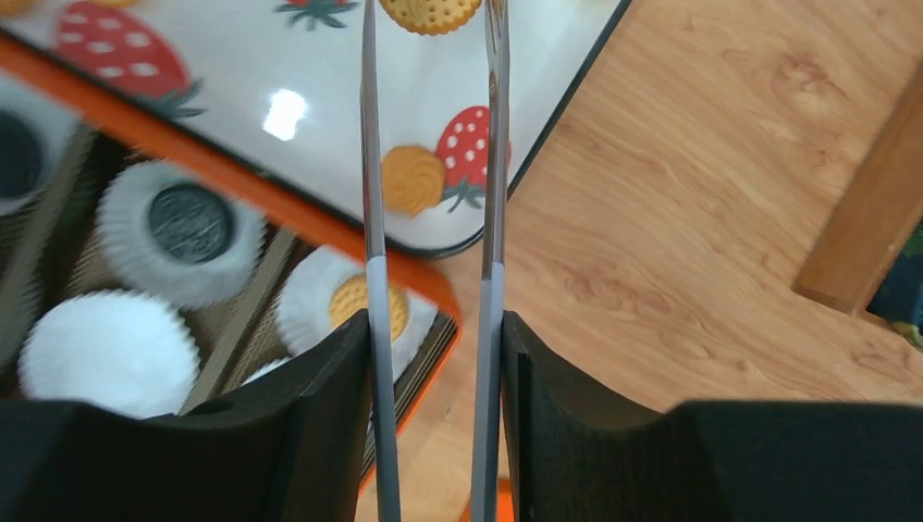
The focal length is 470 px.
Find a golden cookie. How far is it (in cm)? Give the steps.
Location: (411, 168)
Edges: (413, 146), (413, 215)
Size in pixels = 215 - 146 = 69 px
Real size: about 4.1 cm
Depth = focal length * real size / size in pixels = 470 * 4.1 / 69 = 27.9 cm
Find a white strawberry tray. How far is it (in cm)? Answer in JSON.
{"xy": [242, 65], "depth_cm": 25.8}
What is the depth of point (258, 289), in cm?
27.6
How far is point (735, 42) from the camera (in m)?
0.290
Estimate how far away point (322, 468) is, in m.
0.091
